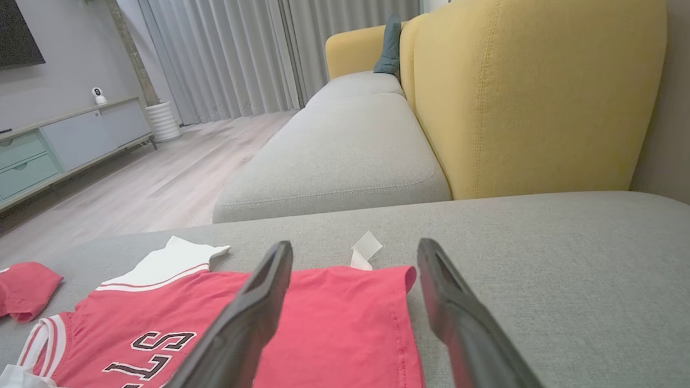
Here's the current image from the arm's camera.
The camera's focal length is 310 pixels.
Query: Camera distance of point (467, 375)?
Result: 6 centimeters.
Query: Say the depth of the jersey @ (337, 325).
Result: 28 centimeters.
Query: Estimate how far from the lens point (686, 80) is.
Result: 45 centimeters.
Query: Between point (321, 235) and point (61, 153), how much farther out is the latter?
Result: 169 centimeters.
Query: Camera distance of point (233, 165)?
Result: 217 centimeters.
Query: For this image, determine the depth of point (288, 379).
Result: 24 centimeters.
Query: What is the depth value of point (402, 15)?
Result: 343 centimeters.
